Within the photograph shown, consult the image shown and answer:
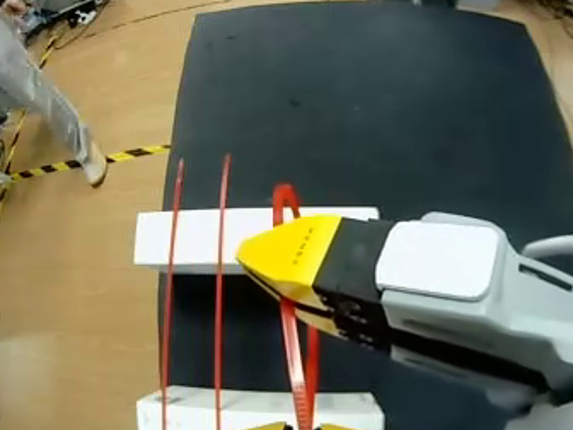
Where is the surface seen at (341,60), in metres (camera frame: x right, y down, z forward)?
(0.090, -0.267, 0.574)

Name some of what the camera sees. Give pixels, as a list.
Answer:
- red tape [292,343]

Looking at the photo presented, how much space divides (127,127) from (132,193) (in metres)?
0.35

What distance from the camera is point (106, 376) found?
47.74 inches

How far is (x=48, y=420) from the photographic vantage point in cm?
119.1

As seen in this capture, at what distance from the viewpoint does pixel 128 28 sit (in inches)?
68.52

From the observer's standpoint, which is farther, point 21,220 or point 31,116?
point 31,116

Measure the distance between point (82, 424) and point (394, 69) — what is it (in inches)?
64.87

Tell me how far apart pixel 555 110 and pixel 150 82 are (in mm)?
1614

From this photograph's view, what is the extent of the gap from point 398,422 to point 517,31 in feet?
2.51

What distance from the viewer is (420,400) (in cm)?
41.4

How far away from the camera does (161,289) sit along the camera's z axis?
0.50m

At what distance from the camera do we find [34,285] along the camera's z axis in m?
1.38

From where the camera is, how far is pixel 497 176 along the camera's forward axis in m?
0.49

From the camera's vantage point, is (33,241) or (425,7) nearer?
(425,7)

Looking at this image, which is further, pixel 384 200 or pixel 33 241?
pixel 33 241

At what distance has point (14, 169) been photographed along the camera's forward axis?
159.0cm

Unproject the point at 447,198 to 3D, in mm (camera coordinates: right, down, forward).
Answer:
(232, -29, 489)
